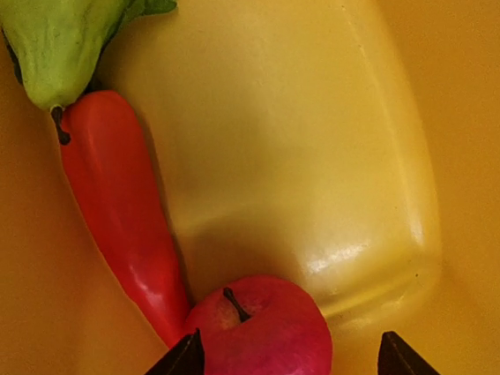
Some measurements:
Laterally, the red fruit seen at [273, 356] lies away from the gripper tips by 0.7cm left.
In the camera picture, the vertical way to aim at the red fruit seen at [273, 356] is down.
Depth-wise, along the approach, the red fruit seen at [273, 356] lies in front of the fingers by 0.8cm.
